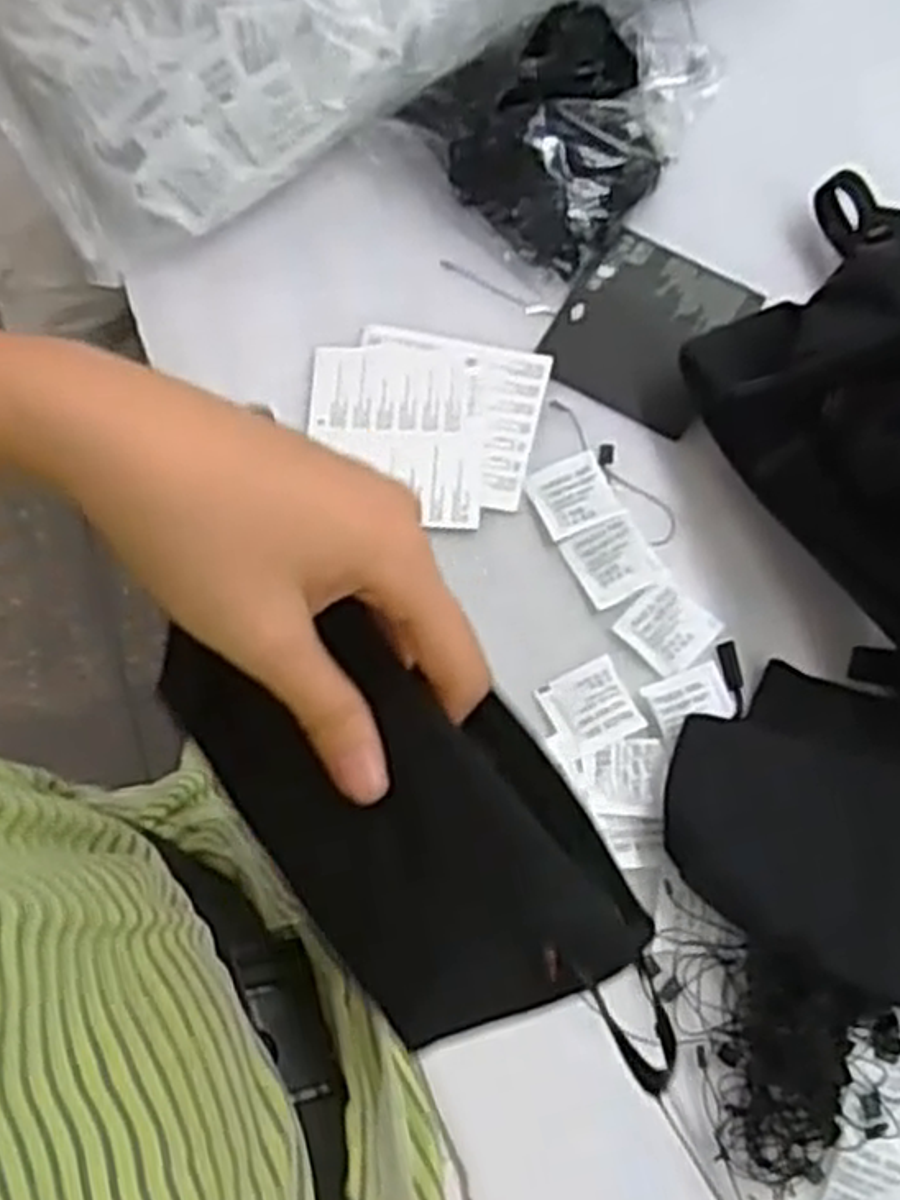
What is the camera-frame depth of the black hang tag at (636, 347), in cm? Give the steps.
Opposite edges: (689, 258), (604, 407)
True size across the view ≈ 8.9 cm
Size in pixels = √((689 - 604)² + (407 - 258)²) = 172 px
Focal length ≈ 1180 px
Depth = focal length × true size / size in pixels = 1180 × 8.9 / 172 = 61.1 cm
